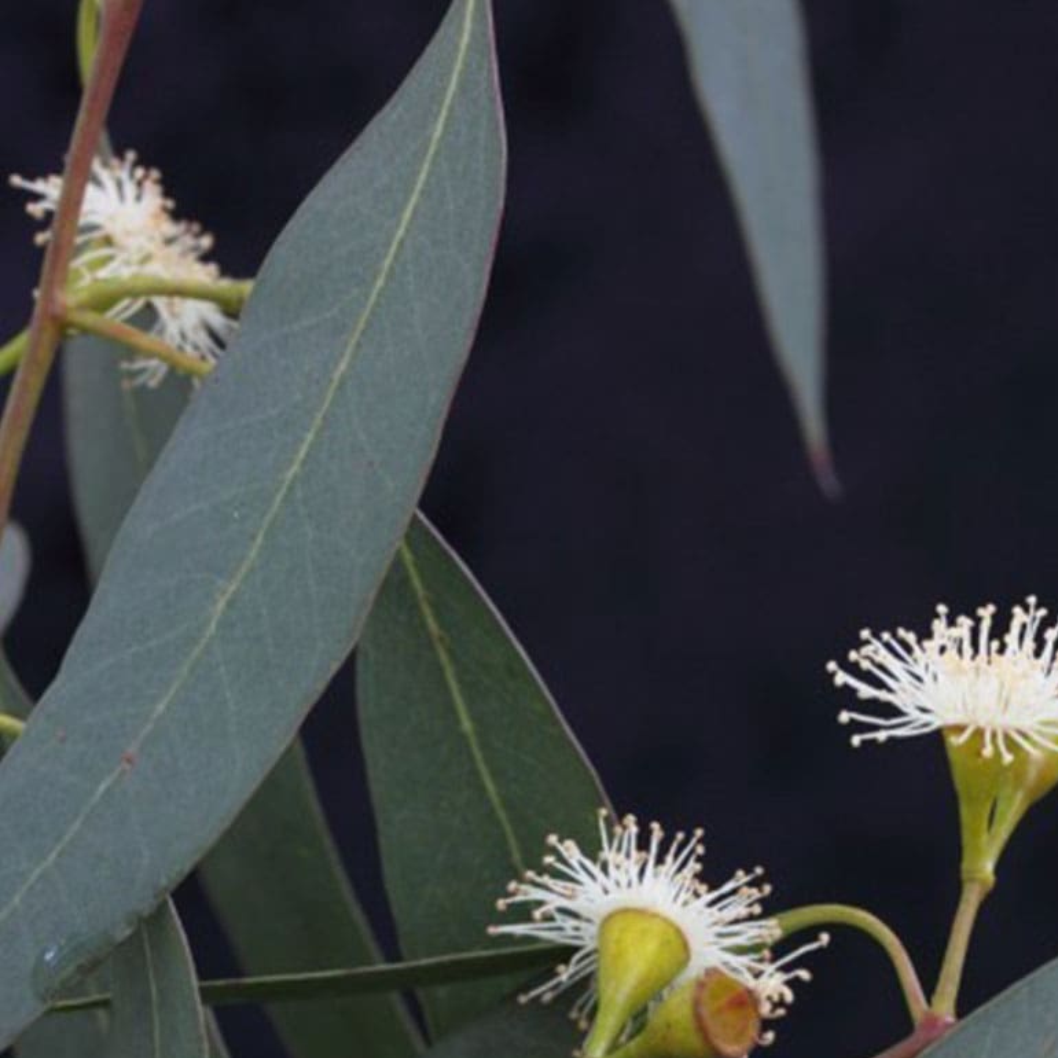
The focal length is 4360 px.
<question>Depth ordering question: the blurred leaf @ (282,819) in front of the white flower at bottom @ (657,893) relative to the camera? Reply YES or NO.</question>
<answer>NO</answer>
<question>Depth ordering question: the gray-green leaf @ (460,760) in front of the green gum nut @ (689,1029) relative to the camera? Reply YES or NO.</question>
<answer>NO</answer>
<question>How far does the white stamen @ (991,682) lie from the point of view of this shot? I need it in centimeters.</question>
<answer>I'd estimate 23.4 centimeters.</answer>
